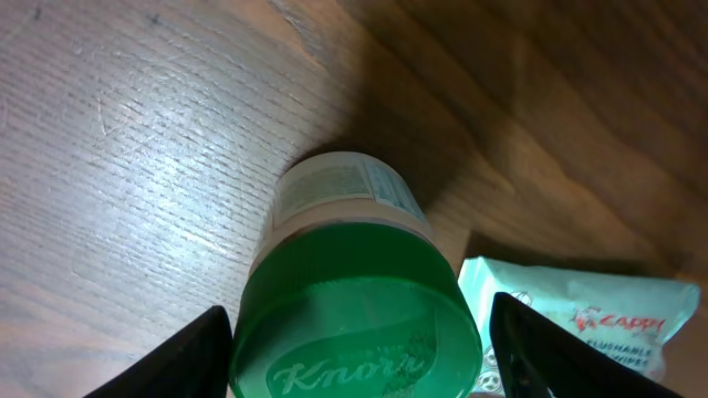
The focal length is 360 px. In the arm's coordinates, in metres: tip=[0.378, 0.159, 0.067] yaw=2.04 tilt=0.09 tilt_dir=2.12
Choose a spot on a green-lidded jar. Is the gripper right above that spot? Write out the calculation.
Green-lidded jar: pixel (357, 330)
Where the gripper would land: (350, 329)
Error right in the image ≈ 0.002 m
Error up in the image ≈ 0.008 m
Image right, in the arm's axes = (cos(yaw), sin(yaw)) = (cos(2.04), sin(2.04)) = (-0.452, 0.892)
Image up, in the arm's axes = (-sin(yaw), cos(yaw)) = (-0.892, -0.452)
Move = error right × image right + error up × image up = 0.002 × (-0.452, 0.892) + 0.008 × (-0.892, -0.452) = (-0.008, -0.002) m
Target = tip + move = (0.378, 0.159) + (-0.008, -0.002) = (0.370, 0.157) m
Length of the move = √((-0.008)² + (-0.002)²) = 0.008 m
Lined up (within 0.02 m)? 0.008 < 0.02, so yes
